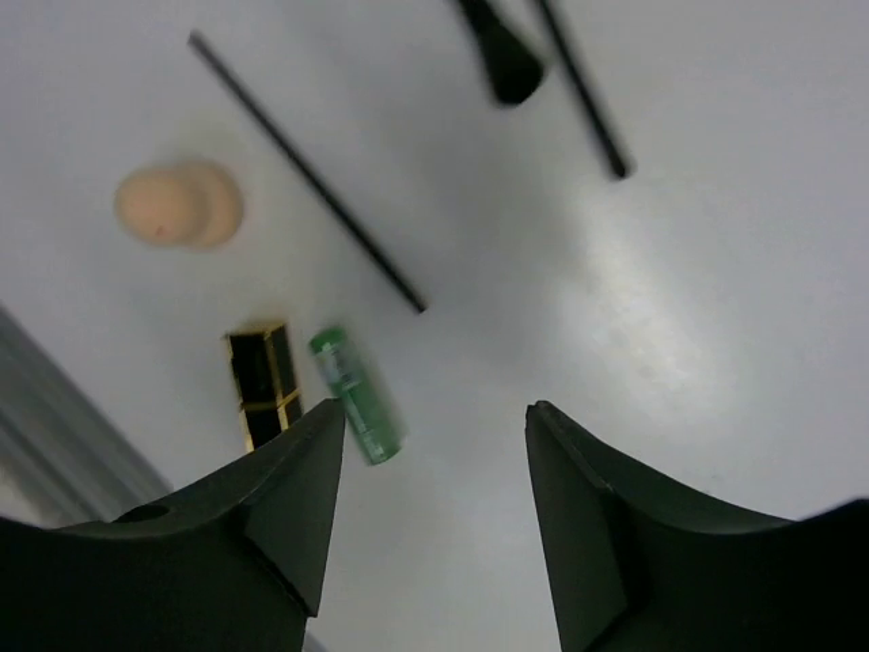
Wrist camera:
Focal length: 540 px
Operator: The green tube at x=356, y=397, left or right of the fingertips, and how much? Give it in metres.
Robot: 0.038 metres to the left, more or less.
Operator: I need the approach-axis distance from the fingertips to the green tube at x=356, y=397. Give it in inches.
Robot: Roughly 2.4 inches.
